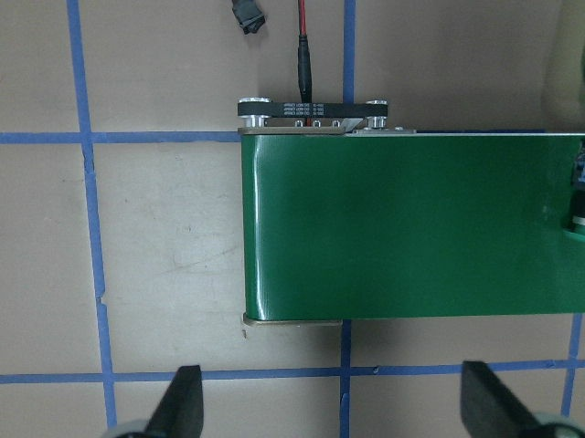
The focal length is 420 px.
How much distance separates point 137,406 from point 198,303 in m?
0.130

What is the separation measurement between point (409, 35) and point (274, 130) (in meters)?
0.164

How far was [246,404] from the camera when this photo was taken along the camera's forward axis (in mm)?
439

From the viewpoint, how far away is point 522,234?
342 mm

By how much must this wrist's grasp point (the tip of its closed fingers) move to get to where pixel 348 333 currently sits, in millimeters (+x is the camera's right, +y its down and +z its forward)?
(42, 57, 269)

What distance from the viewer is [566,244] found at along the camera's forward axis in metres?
0.344

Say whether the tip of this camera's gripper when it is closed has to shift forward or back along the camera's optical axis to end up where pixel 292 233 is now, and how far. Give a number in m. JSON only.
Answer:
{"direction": "forward", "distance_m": 0.174}

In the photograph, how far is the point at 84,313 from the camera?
1.361ft

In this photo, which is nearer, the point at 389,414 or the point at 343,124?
the point at 343,124

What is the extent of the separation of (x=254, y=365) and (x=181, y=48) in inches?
12.22

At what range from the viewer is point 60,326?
41.6 cm

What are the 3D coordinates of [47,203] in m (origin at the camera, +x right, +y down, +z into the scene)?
(-0.231, -0.016, 0.394)

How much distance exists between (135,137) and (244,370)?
9.91 inches

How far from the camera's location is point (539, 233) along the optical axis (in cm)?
34.2

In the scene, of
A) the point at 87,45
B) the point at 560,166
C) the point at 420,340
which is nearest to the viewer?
the point at 560,166

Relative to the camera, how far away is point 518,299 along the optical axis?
1.149ft

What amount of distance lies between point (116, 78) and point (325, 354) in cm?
32.9

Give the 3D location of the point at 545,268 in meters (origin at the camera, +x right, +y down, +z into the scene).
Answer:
(0.205, 0.039, 0.347)

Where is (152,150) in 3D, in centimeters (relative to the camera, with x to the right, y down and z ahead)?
(-13.1, -6.5, 38.8)

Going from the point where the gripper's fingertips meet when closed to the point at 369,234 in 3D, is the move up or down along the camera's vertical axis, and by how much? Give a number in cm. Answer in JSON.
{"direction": "up", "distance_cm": 4.7}

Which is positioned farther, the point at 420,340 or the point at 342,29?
the point at 420,340

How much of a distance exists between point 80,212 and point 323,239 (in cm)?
23.2

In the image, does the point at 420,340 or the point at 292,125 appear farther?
the point at 420,340

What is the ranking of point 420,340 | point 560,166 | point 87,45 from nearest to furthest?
point 560,166, point 87,45, point 420,340

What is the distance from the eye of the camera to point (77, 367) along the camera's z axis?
1.393 ft

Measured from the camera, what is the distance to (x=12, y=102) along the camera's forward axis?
1.232ft

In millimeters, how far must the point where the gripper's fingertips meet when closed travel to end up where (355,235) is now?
186
